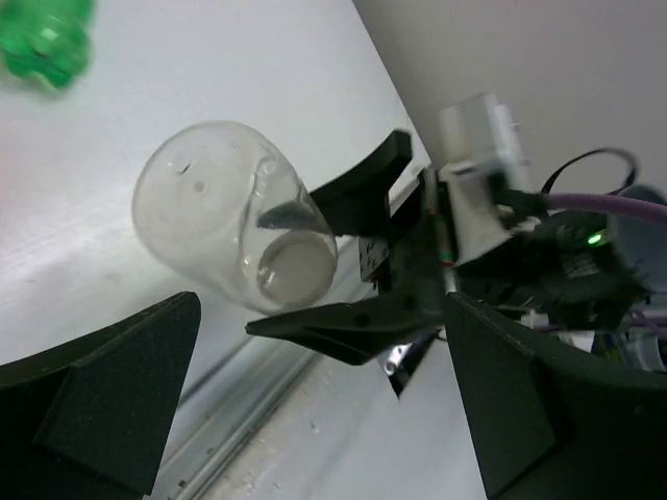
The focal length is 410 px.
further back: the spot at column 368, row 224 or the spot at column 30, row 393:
The spot at column 368, row 224
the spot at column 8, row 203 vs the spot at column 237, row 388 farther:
The spot at column 237, row 388
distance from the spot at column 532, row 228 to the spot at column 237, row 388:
29.7 cm
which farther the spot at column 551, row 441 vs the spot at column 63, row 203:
The spot at column 63, row 203
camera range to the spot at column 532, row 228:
23.6 cm
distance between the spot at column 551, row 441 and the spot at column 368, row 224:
22.6 cm
